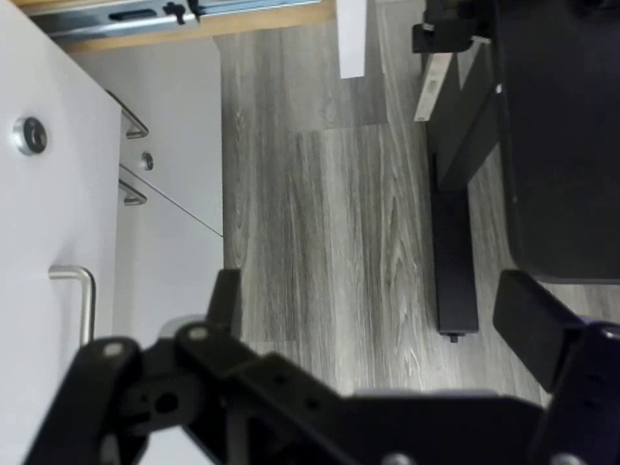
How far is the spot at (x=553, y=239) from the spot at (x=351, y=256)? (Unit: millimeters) Roughly 786 mm.
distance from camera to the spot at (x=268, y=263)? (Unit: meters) The camera is 1.045 m from the spot at (x=268, y=263).
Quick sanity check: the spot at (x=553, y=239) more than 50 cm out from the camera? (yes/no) no
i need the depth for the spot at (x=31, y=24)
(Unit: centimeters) Looks like 29.2 cm.
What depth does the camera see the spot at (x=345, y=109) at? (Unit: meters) Depth: 1.117 m.
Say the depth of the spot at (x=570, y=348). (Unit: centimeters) I'd say 11.7 cm.
